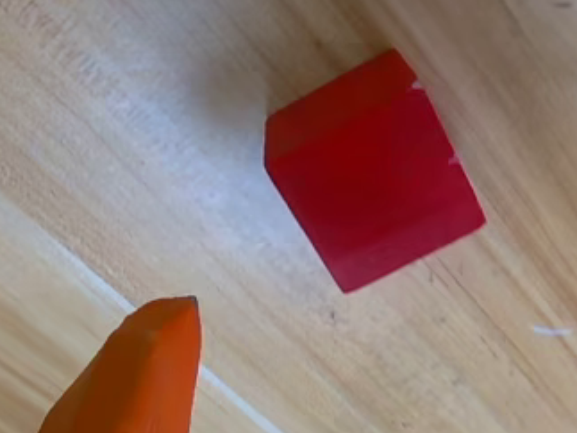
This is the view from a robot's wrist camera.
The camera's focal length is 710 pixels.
**Question:** Identify the one closer to the camera: point column 438, row 287 or point column 292, row 49.
**Answer:** point column 292, row 49

**Question:** Check whether point column 488, row 328 lies at a greater depth than point column 79, row 36.
**Answer:** yes

**Question:** How far away does point column 174, row 47 sit from the point where this was shot?
**Answer:** 19.0 centimeters

**Question:** From the viewpoint of this shot, is point column 284, row 258 under 30 centimeters away?
**Answer:** yes

**Question:** Camera-to-point column 376, row 299 range?
**Answer:** 22.3 centimeters

